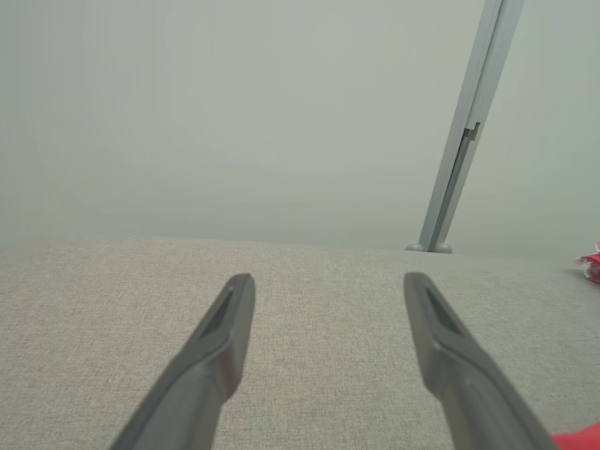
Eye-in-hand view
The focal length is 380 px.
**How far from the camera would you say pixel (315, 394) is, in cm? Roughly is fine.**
I'd estimate 25 cm.

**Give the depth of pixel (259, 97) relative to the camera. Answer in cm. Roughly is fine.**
Estimated at 66 cm.

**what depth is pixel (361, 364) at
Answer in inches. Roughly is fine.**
It's roughly 11 in from the lens.

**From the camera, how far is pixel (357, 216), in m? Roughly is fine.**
It's roughly 0.75 m from the lens.

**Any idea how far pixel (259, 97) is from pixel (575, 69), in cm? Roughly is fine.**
Close to 59 cm.

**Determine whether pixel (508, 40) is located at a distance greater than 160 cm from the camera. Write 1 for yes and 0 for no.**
0

